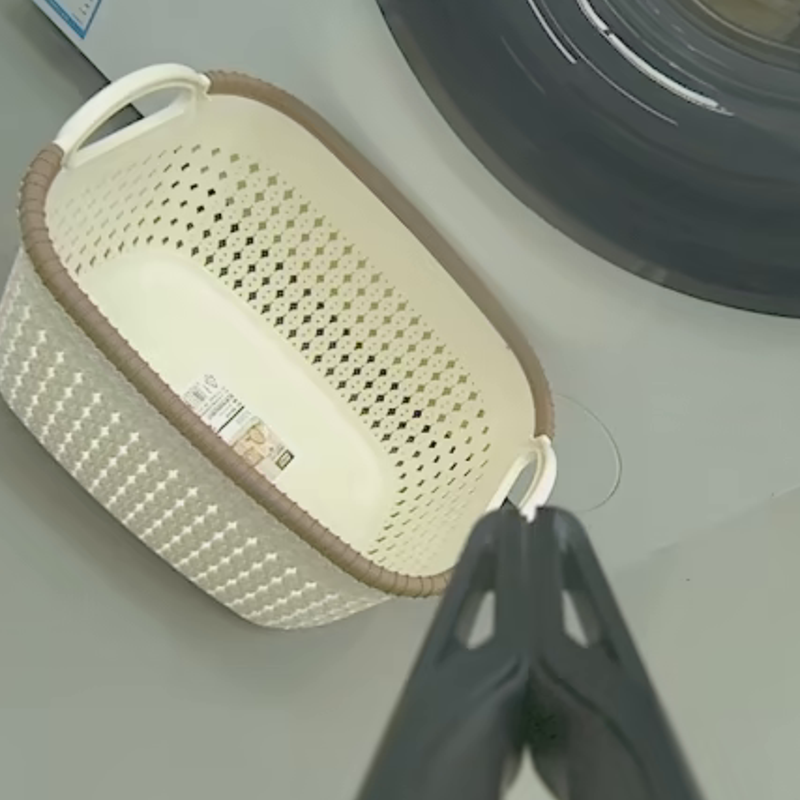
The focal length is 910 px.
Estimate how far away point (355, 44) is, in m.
0.512
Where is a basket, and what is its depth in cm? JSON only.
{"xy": [266, 364], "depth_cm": 60.3}
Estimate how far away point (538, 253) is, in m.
0.546
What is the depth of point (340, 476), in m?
0.601
